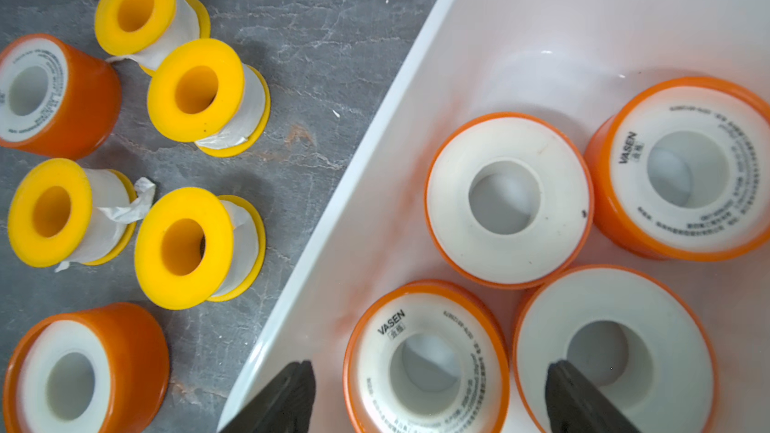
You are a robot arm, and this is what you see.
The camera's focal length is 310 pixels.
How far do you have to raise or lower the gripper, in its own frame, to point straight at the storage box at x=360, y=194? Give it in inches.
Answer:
You'd move 1.7 in up.
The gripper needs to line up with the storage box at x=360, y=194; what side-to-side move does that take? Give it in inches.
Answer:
About 1.0 in left.
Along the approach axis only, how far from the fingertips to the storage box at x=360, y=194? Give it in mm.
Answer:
It's 34 mm.
